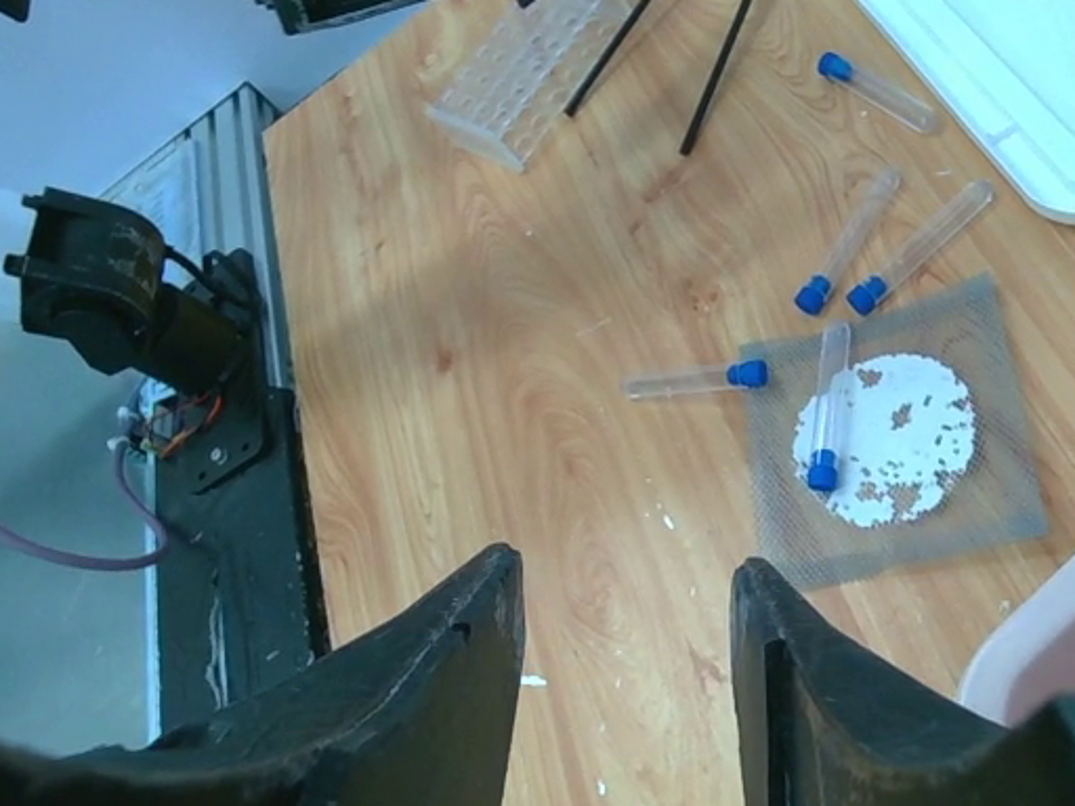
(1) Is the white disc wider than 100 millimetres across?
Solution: Nope.
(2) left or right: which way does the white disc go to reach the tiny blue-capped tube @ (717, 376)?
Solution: Left.
